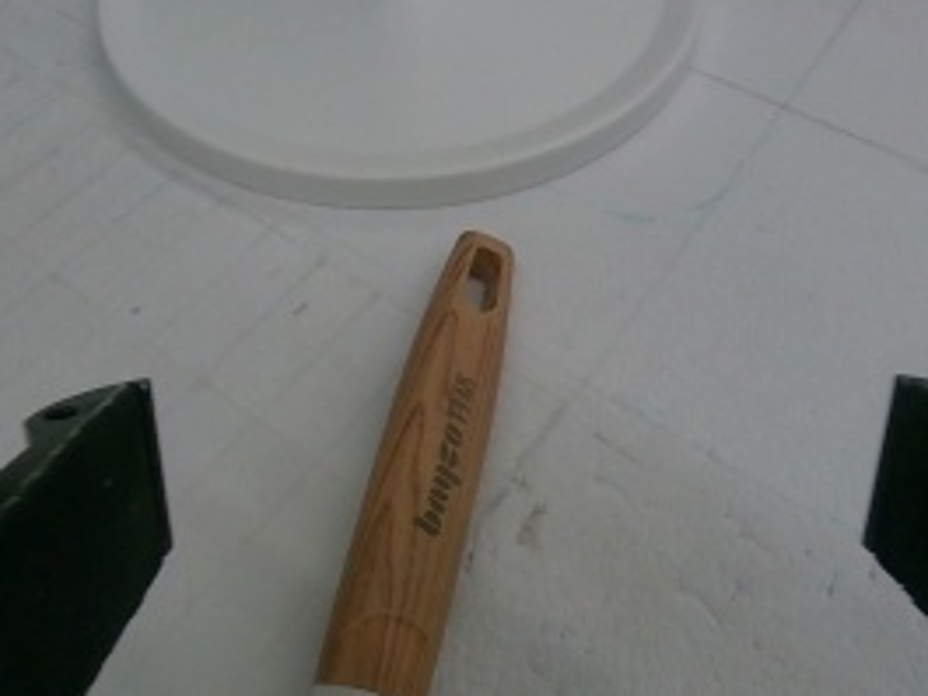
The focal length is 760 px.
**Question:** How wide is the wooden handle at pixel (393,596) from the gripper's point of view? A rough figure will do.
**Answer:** 2 centimeters

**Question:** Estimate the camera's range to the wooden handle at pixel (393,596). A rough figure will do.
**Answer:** 14 centimeters

